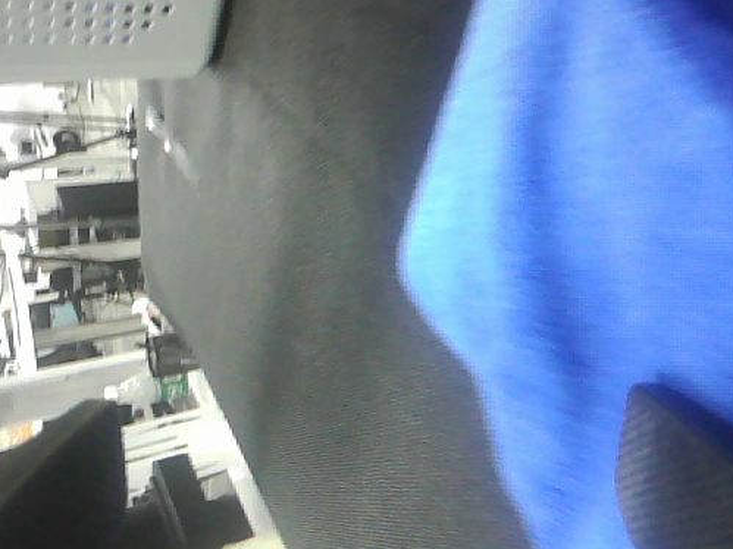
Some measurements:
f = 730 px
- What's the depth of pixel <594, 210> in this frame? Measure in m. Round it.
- 0.15 m
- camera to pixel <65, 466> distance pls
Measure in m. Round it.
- 0.10 m
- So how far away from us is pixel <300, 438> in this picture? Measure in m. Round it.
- 0.37 m
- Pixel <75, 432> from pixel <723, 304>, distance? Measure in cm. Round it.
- 11 cm
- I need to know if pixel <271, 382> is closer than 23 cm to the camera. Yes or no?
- No
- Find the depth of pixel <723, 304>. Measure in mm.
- 131 mm
